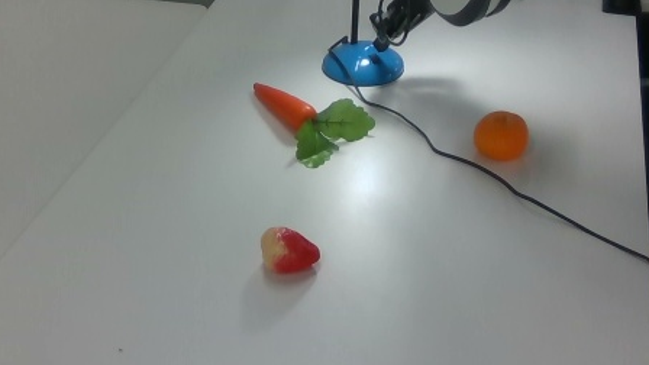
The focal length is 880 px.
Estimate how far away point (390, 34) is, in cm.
141.0
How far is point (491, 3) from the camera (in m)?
1.14
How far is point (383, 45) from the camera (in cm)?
144.6
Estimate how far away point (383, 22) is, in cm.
137.0
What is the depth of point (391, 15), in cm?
135.5
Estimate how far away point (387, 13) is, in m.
1.36
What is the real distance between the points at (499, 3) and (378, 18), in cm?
24.6
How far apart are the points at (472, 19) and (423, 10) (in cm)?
19.5
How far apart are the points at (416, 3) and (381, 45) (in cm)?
13.7
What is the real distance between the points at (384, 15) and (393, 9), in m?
0.02
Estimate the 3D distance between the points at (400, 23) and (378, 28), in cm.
4.2
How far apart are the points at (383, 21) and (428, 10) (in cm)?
7.0
